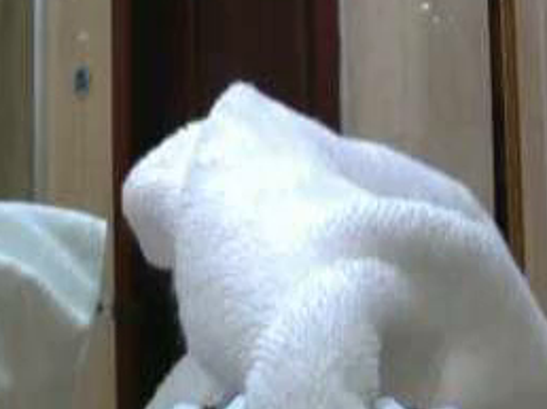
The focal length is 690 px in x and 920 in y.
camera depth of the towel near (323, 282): 6.7 inches.
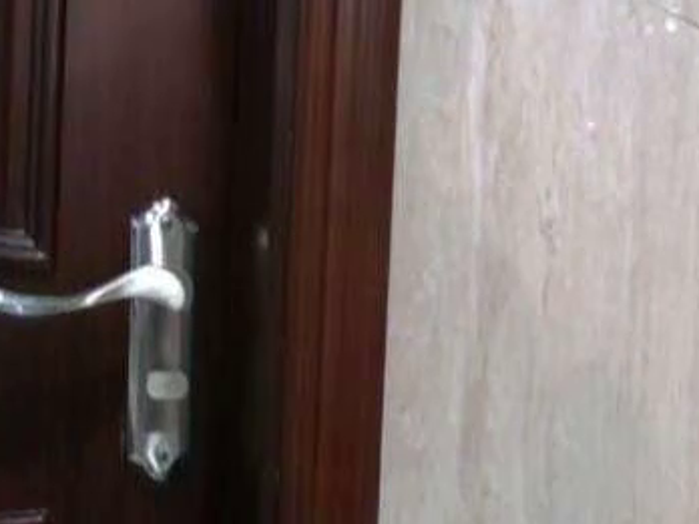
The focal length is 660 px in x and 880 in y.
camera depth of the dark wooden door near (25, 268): 17.5 inches.
